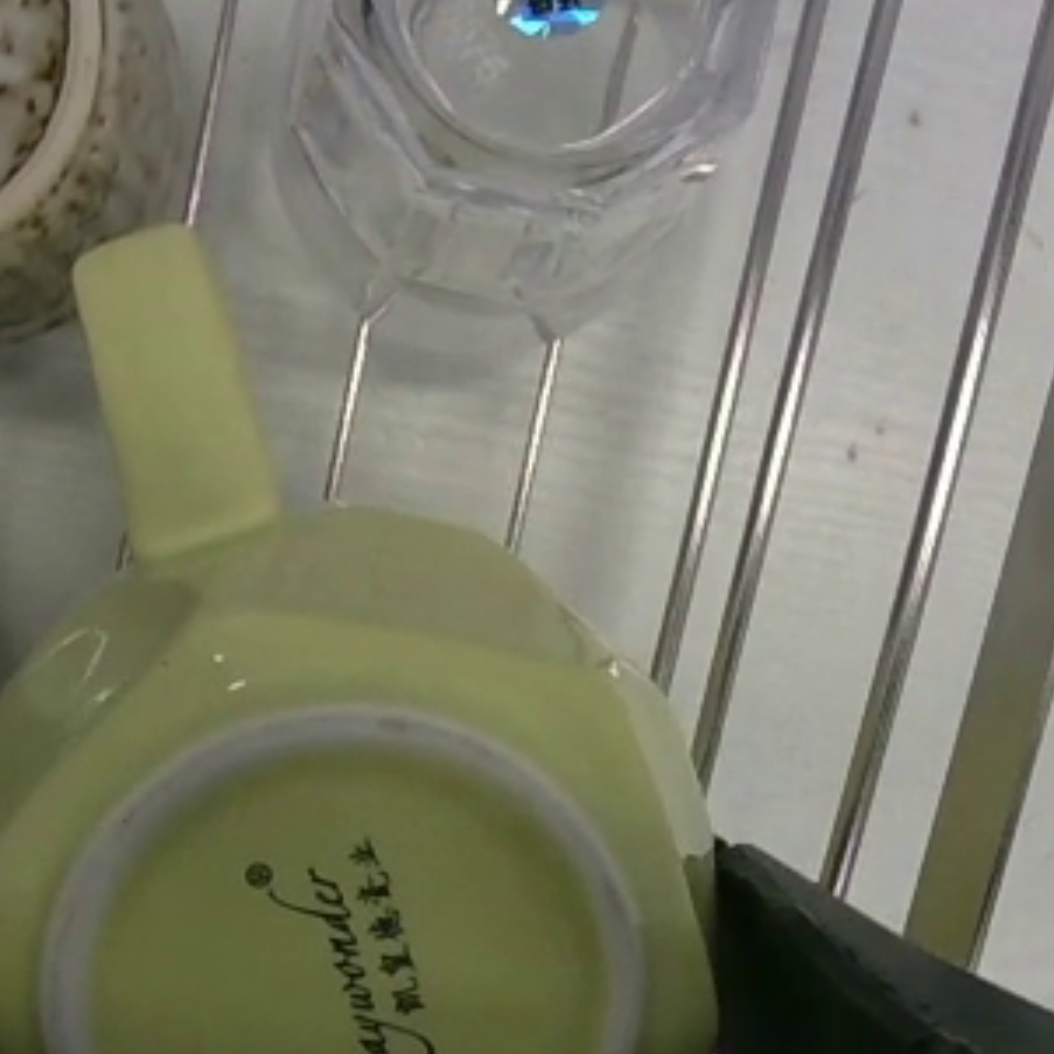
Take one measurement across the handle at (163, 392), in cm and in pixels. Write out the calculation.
Real size ~ 1.4 cm
Endpoints: (104, 406), (244, 374)
Apparent size = sqrt((244 - 104)**2 + (406 - 374)**2) = 144 px
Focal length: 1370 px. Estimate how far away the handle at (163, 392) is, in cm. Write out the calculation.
Depth = focal length * real size / apparent size = 1370 * 1.4 / 144 = 13.3 cm
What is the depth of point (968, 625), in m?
0.249
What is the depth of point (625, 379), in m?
0.239
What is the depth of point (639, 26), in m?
0.140
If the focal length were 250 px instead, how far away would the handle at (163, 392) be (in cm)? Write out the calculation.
Depth = focal length * real size / apparent size = 250 * 1.4 / 144 = 2.4 cm
